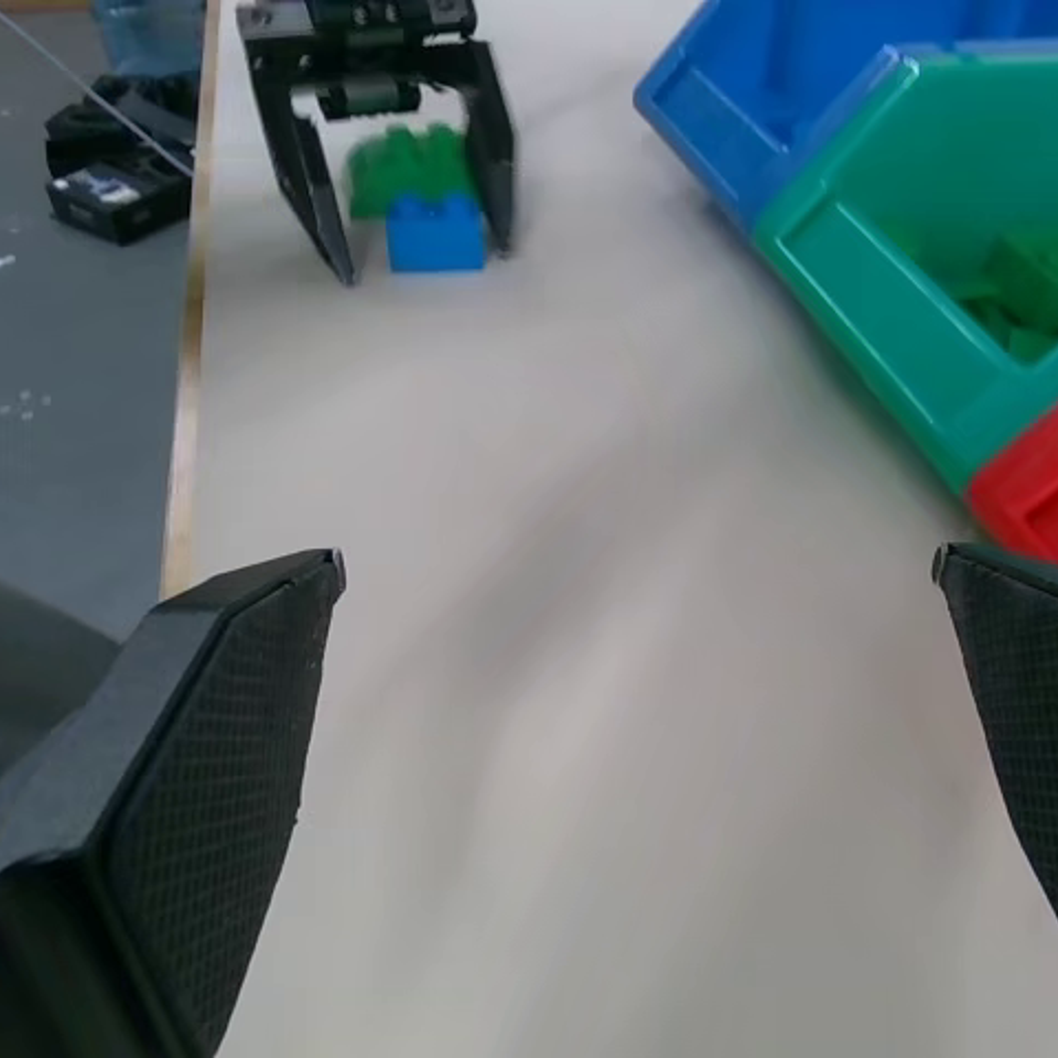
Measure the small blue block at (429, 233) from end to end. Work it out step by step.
Real size ≈ 3.2 cm
Edge pixels: (386, 233), (483, 233)
Size in the image = 483 - 386 = 97 px
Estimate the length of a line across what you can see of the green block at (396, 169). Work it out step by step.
Real size ≈ 4.2 cm
Edge pixels: (351, 182), (462, 152)
Size in the image = √((462 - 351)² + (182 - 152)²) = 115 px
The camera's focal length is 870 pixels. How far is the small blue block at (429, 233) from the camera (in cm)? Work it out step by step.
Depth = focal length × real size / size in the image = 870 × 3.2 / 97 = 28.7 cm
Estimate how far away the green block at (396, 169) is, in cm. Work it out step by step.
Depth = focal length × real size / size in the image = 870 × 4.2 / 115 = 31.8 cm
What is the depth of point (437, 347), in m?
0.273
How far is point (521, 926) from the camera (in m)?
0.150
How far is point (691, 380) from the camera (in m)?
0.262
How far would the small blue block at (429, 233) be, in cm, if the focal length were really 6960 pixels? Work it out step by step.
Depth = focal length × real size / size in the image = 6960 × 3.2 / 97 = 229.6 cm
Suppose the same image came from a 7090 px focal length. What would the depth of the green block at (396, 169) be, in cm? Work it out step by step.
Depth = focal length × real size / size in the image = 7090 × 4.2 / 115 = 258.9 cm
